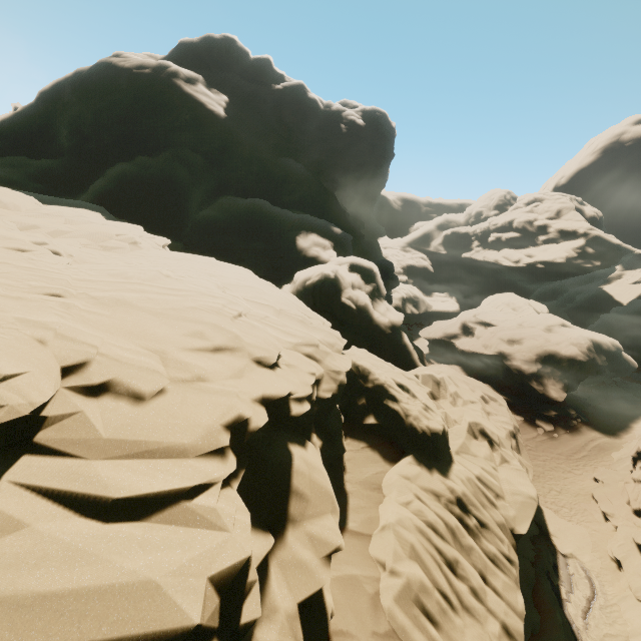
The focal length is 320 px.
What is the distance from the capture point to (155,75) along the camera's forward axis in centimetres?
3136

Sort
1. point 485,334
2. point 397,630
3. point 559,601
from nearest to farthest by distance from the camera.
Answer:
point 397,630 < point 559,601 < point 485,334

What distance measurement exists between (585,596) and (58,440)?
19.5m

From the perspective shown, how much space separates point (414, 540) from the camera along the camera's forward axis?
10.0m

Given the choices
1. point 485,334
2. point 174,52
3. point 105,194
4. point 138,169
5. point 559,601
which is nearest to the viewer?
point 559,601

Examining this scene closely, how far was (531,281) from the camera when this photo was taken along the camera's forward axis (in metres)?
49.1

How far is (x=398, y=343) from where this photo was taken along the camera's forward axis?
23.1 metres

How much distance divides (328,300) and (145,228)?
18107 mm

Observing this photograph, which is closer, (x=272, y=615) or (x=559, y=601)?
(x=272, y=615)

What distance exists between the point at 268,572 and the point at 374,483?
20.8 ft

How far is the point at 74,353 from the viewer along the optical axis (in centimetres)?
571

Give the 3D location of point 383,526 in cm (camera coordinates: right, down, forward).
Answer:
(198, 650, 1012)

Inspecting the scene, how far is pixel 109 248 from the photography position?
15250mm

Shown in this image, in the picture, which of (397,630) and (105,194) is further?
(105,194)

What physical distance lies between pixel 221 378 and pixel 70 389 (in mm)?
2678

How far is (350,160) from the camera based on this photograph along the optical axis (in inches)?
1726

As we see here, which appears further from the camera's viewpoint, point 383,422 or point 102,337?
point 383,422

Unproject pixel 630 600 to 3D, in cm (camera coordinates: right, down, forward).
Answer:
(1244, 1123, 1286)

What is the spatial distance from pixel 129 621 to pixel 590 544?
20773 mm

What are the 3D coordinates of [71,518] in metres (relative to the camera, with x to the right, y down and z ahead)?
(-3.19, 2.53, 4.11)

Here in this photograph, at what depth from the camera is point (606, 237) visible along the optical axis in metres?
42.8

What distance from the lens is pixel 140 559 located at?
3.96 m

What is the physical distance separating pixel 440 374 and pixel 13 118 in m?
45.9
